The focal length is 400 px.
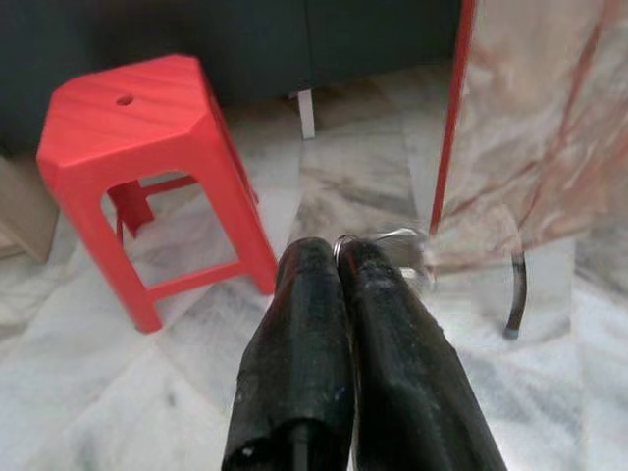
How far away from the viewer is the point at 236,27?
0.845m

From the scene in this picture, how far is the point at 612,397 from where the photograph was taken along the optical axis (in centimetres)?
69.4

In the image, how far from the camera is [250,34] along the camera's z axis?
860 mm

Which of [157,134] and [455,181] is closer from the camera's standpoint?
[455,181]

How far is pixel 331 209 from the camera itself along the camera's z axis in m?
1.031

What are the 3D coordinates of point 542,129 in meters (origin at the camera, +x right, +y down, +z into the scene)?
(0.252, -0.112, 0.432)

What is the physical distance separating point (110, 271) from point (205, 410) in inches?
12.44

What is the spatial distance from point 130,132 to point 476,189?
1.613 ft

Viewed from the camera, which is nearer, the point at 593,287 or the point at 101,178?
the point at 101,178

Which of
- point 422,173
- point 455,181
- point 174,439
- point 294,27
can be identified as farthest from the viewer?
point 422,173

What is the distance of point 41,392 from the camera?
0.796m

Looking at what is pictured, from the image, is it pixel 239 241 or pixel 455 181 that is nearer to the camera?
pixel 455 181

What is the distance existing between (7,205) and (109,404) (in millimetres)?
518

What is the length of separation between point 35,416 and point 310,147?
3.036ft

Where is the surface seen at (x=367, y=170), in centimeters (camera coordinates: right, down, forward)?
(15.0, -17.1, 110.9)

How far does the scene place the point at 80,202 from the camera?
1.969 feet

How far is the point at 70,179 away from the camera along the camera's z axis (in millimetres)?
568

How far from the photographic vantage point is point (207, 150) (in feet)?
1.987

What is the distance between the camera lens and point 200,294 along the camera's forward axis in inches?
35.54

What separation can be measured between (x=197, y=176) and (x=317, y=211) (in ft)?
1.473

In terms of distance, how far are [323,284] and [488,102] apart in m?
0.381

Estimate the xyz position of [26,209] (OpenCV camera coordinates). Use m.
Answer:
(-0.704, -0.052, 0.958)

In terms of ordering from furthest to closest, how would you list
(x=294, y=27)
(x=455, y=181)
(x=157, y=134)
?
1. (x=294, y=27)
2. (x=157, y=134)
3. (x=455, y=181)
